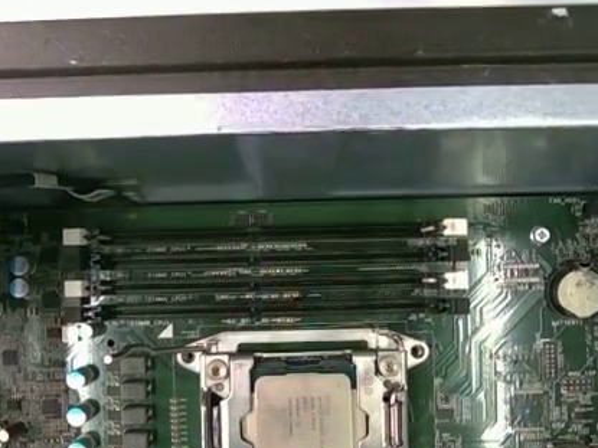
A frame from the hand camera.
The silvery cpu cover at (215, 412) lies at roughly 22.5 cm from the camera.
The distance from the camera to the case wall at (277, 117) is 8.9 cm.
The case wall at (277, 117) and the silvery cpu cover at (215, 412) sit about 16.7 cm from each other.
Looking through the camera, the spot at pixel (177, 55) is about 8.8 cm away.
Comparing the spot at pixel (477, 189) and the spot at pixel (313, 134), the more distant object is the spot at pixel (477, 189).
Comparing how far the spot at pixel (474, 343) and the spot at pixel (301, 39) are from the camera, the farther is the spot at pixel (474, 343).
